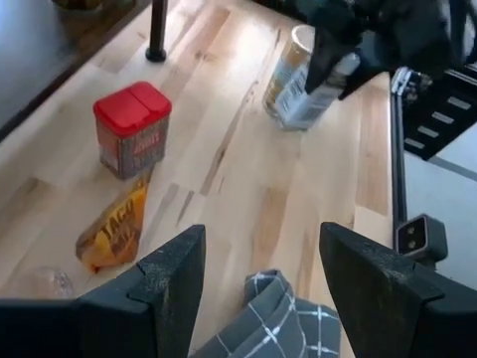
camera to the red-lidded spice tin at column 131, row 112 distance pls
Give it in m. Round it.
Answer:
0.29 m
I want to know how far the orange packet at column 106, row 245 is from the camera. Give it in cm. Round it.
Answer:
24 cm
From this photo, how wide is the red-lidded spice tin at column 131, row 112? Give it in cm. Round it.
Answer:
8 cm
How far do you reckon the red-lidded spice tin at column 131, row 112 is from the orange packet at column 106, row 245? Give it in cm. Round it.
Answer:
12 cm
